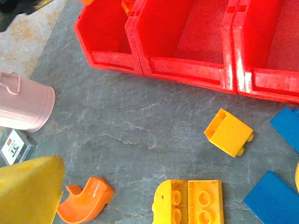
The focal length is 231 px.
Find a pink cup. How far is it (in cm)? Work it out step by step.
Pixel: (18, 106)
Endpoints: (14, 128), (23, 76)
Apparent size = sqrt((23 - 14)^2 + (128 - 76)^2) = 53 px
Physical size: about 9.3 cm
Depth = focal length * physical size / apparent size = 231 * 9.3 / 53 = 40.5 cm
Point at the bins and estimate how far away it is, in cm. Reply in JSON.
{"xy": [237, 23], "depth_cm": 18.2}
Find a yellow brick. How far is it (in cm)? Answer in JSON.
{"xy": [189, 200], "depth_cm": 21.7}
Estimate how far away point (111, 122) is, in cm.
33.0
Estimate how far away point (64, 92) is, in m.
0.420
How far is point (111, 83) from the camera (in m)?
0.361
